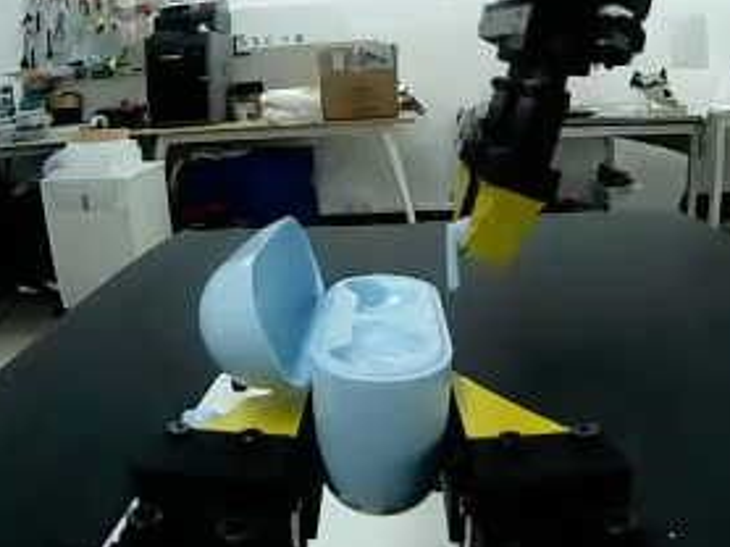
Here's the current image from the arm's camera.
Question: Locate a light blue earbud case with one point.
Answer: 384,390

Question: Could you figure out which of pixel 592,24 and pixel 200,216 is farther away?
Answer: pixel 200,216

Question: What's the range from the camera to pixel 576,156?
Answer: ~9.8 feet

